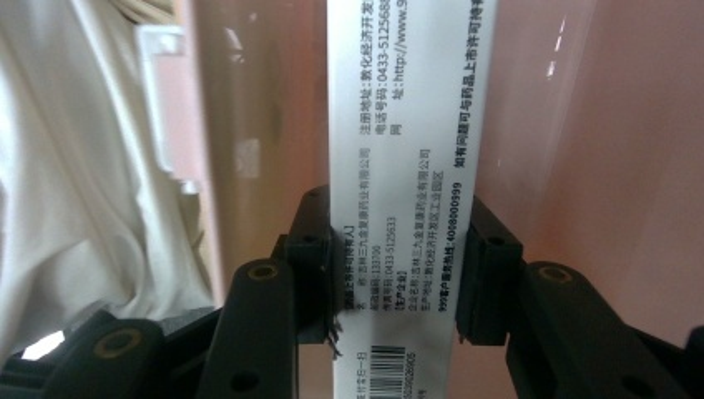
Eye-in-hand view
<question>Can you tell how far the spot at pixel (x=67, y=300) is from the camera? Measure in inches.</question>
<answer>9.9</answer>
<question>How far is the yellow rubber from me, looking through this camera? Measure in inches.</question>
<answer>no yellow rubber visible</answer>
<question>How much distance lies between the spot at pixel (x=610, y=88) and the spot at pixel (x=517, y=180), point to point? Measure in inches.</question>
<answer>2.6</answer>
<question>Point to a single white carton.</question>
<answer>(x=405, y=167)</answer>
